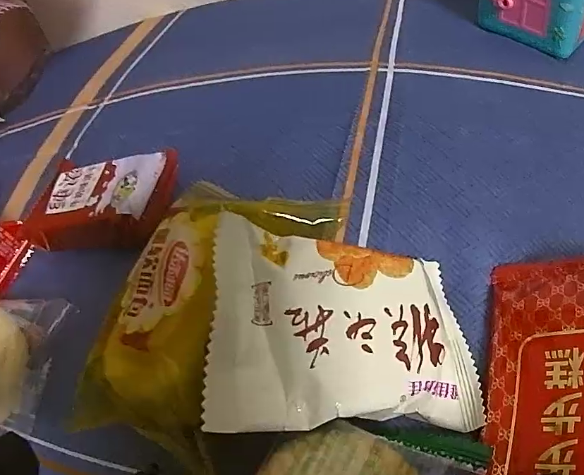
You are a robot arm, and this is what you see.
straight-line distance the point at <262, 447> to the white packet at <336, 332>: 0.051 meters
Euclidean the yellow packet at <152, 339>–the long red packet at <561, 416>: 0.124 meters
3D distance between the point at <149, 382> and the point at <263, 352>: 0.037 meters
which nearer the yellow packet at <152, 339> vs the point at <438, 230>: the yellow packet at <152, 339>
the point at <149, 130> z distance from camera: 0.256 meters
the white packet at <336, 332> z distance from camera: 0.119 meters
